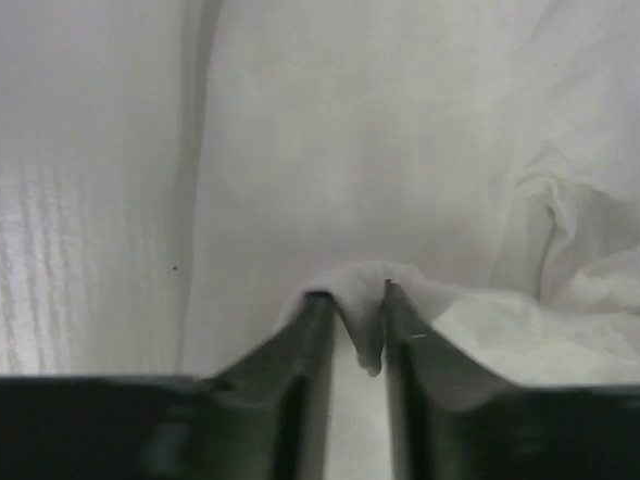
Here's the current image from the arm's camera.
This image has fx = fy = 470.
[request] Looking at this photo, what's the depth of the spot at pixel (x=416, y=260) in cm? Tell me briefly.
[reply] Roughly 17.9 centimeters.
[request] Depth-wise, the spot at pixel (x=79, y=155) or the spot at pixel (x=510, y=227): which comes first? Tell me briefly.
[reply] Going with the spot at pixel (x=79, y=155).
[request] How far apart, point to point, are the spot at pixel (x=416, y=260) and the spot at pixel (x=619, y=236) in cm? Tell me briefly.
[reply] About 11.3 centimeters apart.
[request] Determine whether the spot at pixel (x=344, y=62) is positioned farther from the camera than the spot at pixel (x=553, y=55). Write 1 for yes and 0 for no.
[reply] 0
